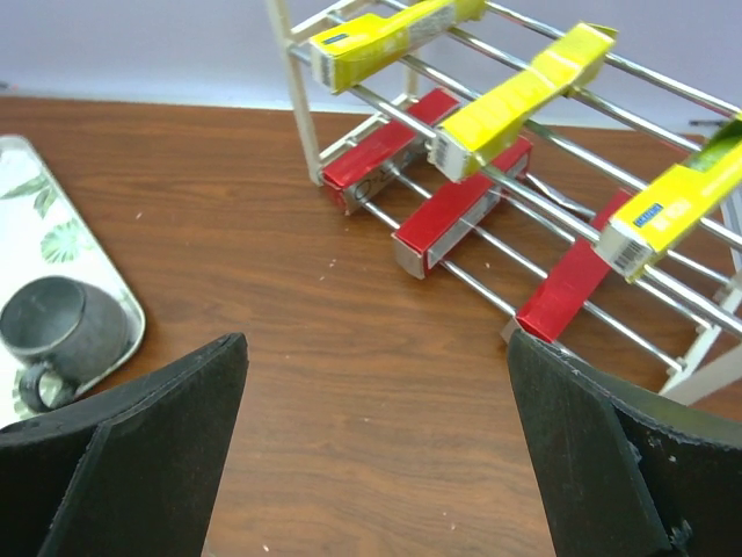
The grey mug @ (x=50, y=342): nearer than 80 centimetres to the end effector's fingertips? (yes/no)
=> Yes.
